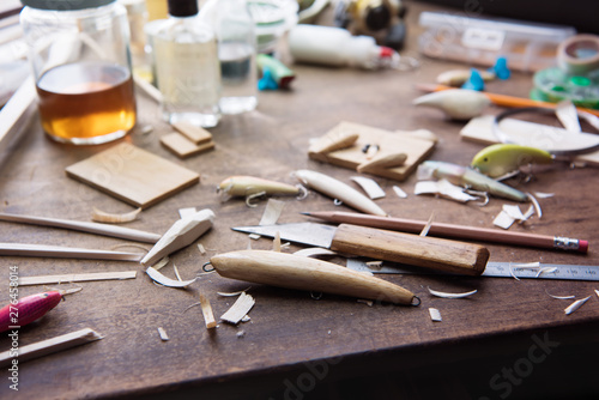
Weighing the scrap of wood near (133,175) against the small wooden stick near (76,278) for camera distance, the nearer is the small wooden stick.
The wooden pencil near (455,230) has a depth from the camera of 20 inches.
The white glue tube near (337,48) is more remote from the camera than the wooden fishing lure near (308,274) by 12 inches.
Taking depth into account, the wooden fishing lure near (308,274) and the wooden pencil near (455,230) are 4 inches apart.
From where the picture was taken, the surface at (59,337) is about 17 inches away.
The camera sees the surface at (376,290) at a depth of 18 inches.
Seen from the camera, the surface at (185,256) lies at a depth of 20 inches.
